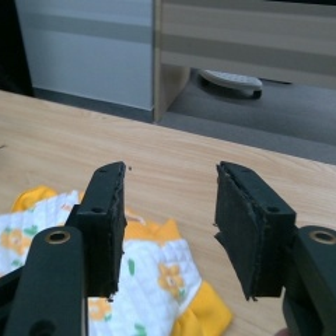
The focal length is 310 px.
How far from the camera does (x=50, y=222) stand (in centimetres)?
28.1

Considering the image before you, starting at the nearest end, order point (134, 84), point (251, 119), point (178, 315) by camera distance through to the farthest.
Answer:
point (178, 315) → point (134, 84) → point (251, 119)

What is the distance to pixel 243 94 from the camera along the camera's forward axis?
1.795 metres

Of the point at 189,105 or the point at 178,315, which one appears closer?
the point at 178,315

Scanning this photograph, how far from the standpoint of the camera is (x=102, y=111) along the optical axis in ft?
5.111

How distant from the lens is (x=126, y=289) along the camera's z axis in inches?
9.34

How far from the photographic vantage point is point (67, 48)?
4.678 feet

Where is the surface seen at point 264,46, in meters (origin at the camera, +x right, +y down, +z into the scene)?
(0.369, -0.470, 1.205)

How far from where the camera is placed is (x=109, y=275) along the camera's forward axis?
0.075 metres

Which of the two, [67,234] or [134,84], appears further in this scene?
[134,84]

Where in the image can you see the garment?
[23, 243]

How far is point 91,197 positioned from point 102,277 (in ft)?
0.066

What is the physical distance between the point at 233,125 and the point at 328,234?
4.934 ft

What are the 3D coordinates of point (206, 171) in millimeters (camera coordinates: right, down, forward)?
(48, 4, 390)

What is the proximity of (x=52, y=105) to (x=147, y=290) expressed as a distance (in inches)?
15.51

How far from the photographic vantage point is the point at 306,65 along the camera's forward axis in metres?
1.196

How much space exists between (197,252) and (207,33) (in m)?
1.144

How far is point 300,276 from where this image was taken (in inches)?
2.67
